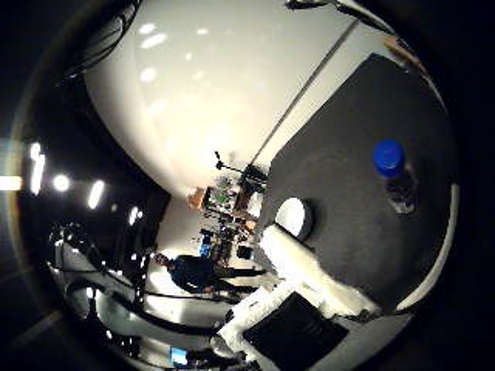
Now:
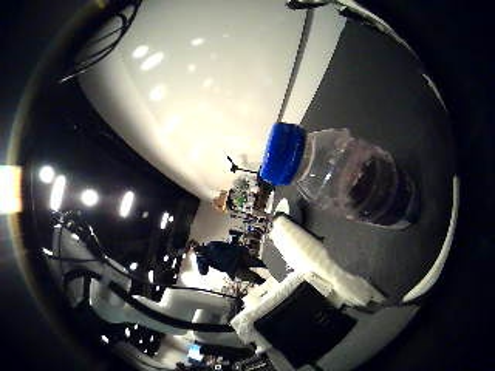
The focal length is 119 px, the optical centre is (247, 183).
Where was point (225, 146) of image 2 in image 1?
[214, 140]
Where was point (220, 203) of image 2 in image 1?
[195, 200]
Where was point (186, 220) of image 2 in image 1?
[155, 216]
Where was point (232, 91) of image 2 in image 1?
[242, 86]
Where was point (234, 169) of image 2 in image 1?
[220, 166]
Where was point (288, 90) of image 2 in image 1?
[296, 98]
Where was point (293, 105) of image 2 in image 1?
[296, 113]
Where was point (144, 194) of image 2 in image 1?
[115, 184]
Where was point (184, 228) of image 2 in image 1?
[153, 225]
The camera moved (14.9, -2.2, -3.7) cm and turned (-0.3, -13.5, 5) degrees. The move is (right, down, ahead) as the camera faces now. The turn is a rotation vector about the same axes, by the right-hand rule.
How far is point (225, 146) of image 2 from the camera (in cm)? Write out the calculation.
In image 1: (214, 140)
Lens distortion: small
Corrected for the turn = (214, 140) rotated by (0.3, 13.5, -5) degrees = (239, 143)
Disparity in x = 239 - 225 = 14 px
Pixels from centre = 239 - 247 = -8 px
Depth = (focal length × move right - pixels from centre × move ahead) / disparity = (119 × 14.9 - (-8) × (-3.7)) / 14 = (1773.1 - 29.6) / 14 = 1743.5 / 14 = 124.5 cm
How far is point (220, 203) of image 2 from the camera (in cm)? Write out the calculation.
In image 1: (195, 200)
Lens distortion: small
Corrected for the turn = (195, 200) rotated by (0.3, 13.5, -5) degrees = (227, 201)
Disparity in x = 227 - 220 = 7 px, too small to triangulate
Depth ≈ 287.2 cm
